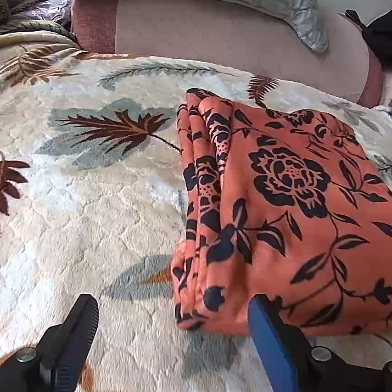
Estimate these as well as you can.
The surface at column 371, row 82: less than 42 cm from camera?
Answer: no
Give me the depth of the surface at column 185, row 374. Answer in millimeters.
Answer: 121 mm
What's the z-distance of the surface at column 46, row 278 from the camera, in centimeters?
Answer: 13.7 cm
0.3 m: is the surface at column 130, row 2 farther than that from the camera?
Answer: yes
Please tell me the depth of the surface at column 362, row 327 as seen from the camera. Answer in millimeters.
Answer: 141 mm
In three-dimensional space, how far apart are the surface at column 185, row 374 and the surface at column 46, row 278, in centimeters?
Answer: 9.3 cm
